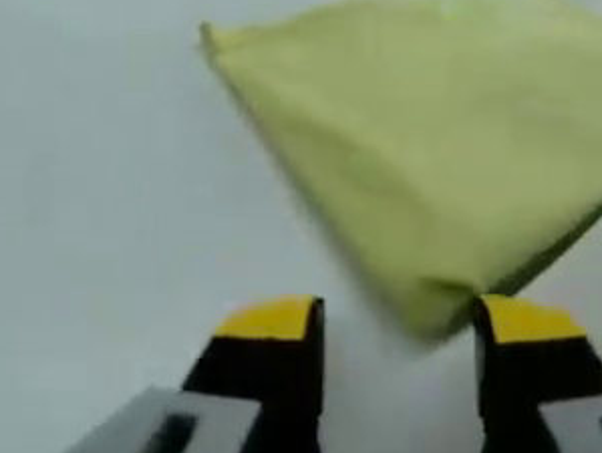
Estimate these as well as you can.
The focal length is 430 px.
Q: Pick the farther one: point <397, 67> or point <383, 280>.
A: point <397, 67>
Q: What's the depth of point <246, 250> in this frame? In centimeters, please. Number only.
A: 16.0
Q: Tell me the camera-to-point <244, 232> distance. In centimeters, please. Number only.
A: 16.5
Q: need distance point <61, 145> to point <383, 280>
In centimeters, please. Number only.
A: 16.3
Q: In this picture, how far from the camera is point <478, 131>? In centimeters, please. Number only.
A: 19.9
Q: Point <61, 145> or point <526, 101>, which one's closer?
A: point <61, 145>
